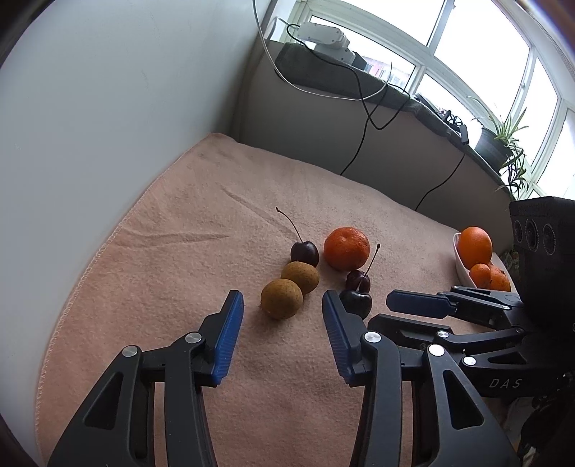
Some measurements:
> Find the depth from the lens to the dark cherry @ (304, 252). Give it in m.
0.171 m.
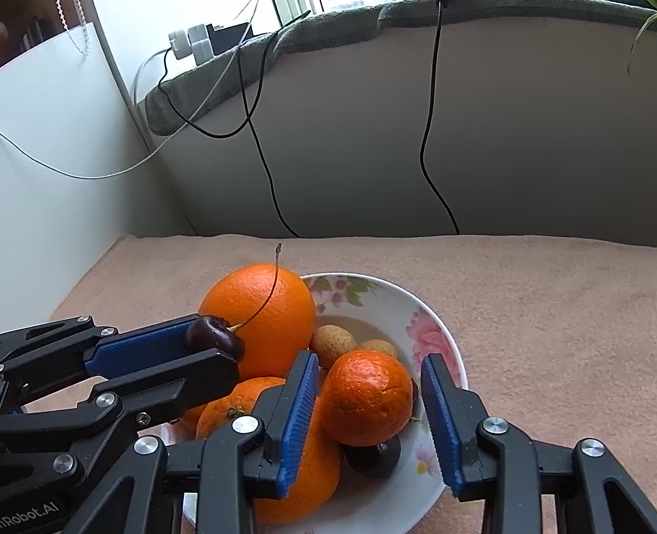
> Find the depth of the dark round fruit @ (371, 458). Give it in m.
0.129 m.
